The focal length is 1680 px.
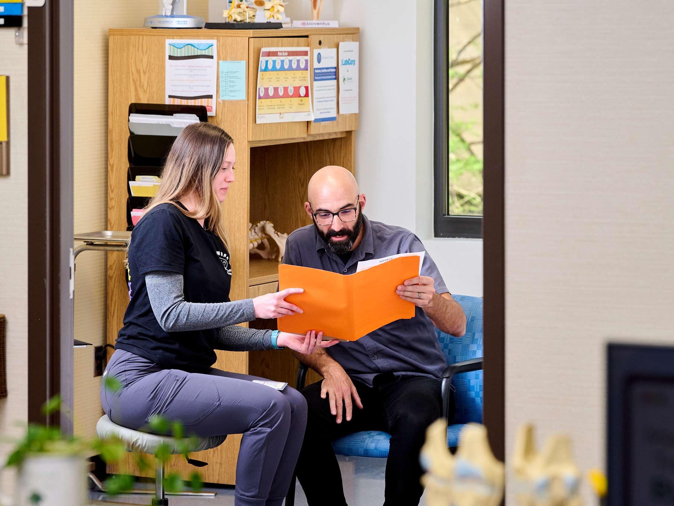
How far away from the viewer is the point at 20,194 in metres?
4.11

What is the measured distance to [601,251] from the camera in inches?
128

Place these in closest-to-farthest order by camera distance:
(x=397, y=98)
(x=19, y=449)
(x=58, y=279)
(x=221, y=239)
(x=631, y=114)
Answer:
(x=19, y=449) < (x=631, y=114) < (x=58, y=279) < (x=221, y=239) < (x=397, y=98)

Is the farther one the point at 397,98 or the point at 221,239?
the point at 397,98

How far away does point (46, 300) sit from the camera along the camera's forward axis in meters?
4.07

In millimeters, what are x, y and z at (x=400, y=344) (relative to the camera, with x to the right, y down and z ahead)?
(209, 299, 5496)

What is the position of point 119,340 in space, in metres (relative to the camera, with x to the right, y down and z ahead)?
(-0.63, 0.25, 4.89)

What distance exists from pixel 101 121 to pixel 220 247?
1807 millimetres

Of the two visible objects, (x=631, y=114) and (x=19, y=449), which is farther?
(x=631, y=114)

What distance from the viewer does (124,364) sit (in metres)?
4.69

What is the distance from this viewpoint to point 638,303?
324 cm

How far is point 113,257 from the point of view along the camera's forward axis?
6.79 meters

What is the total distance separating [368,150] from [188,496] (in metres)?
2.20

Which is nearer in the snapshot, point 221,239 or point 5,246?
point 5,246

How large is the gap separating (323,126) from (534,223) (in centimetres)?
410

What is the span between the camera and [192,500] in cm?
643

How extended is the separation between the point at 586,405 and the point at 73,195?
1.66m

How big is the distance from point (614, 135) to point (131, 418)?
6.21 ft

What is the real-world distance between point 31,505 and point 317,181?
3.49 meters

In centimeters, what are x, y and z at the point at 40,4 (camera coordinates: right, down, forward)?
(-71, -59, 399)

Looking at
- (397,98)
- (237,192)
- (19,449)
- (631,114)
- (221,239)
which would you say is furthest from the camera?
(397,98)

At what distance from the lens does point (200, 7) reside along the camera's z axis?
7899 mm

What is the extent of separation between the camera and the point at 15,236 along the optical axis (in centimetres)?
413
